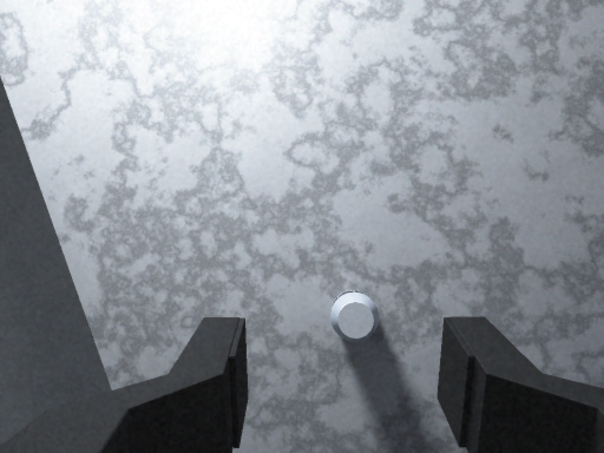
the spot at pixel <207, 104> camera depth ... 0.53 m.
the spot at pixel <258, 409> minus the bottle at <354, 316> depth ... 0.10 m.
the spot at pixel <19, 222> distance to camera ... 1.51 m.
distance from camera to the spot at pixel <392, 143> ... 0.51 m.
